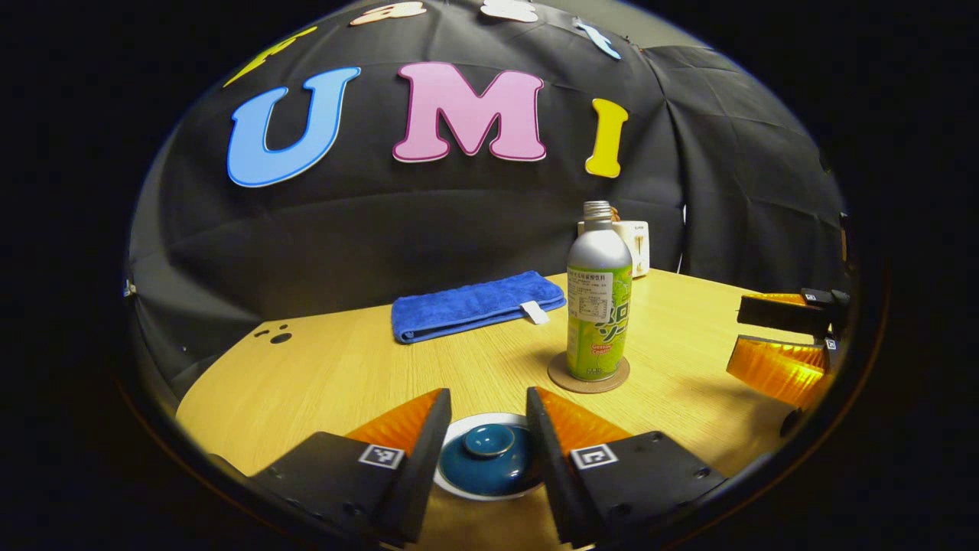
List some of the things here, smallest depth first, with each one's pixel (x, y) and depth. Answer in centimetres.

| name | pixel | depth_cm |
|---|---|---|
| white plate | [461, 426] | 11.7 |
| green aluminum bottle | [600, 262] | 18.6 |
| round cork coaster | [558, 373] | 24.8 |
| blue towel | [417, 318] | 41.0 |
| pink letter M | [523, 123] | 47.4 |
| yellow letter I | [603, 162] | 58.9 |

